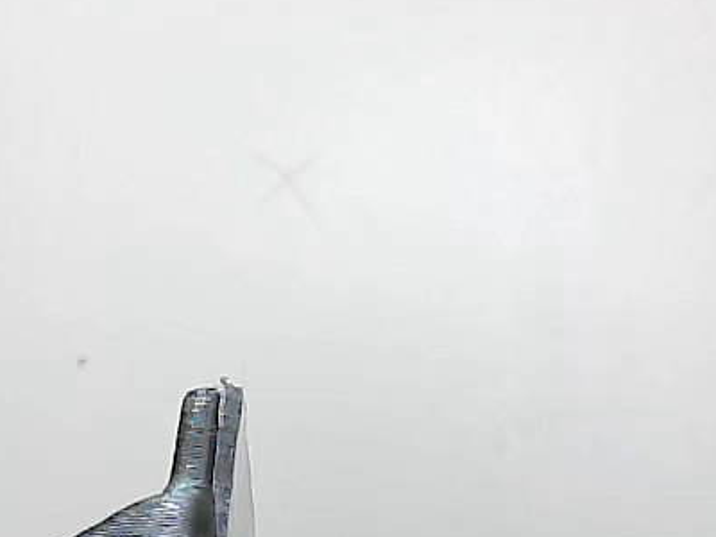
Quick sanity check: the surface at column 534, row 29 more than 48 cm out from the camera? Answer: No.
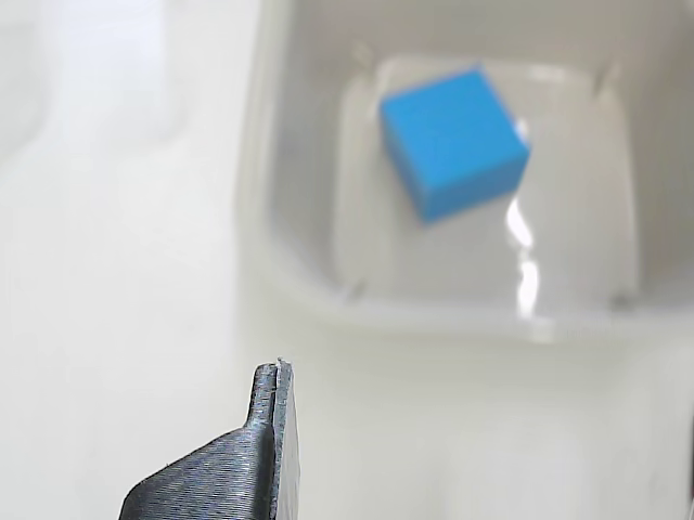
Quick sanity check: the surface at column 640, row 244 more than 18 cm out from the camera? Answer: Yes.
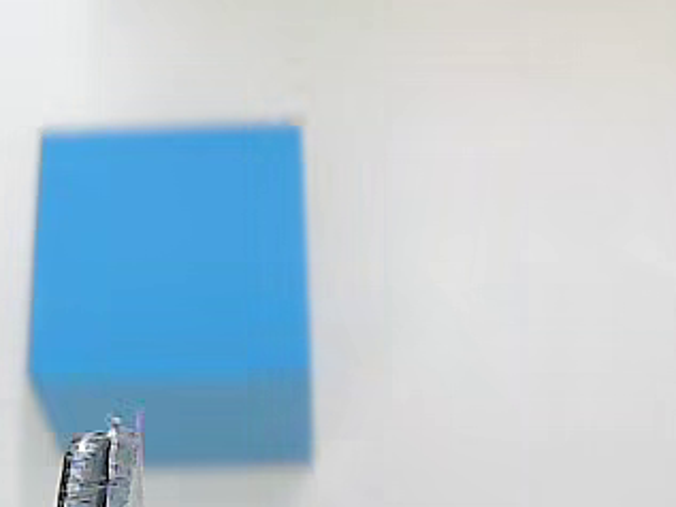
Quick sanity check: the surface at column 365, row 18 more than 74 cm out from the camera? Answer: No.
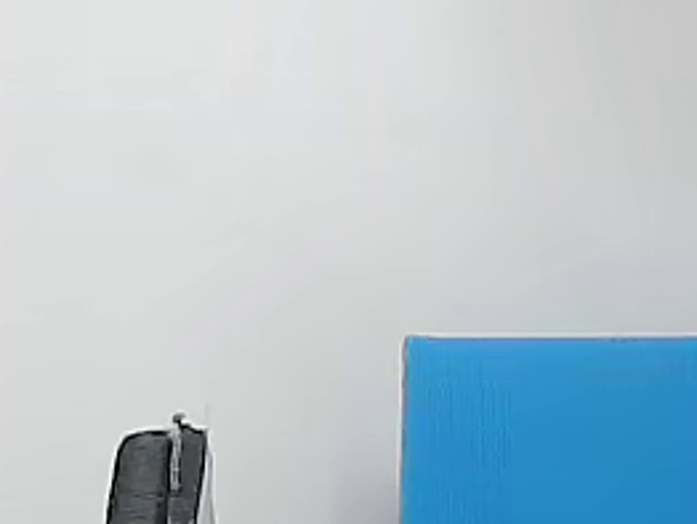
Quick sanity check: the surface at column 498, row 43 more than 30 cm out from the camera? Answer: No.
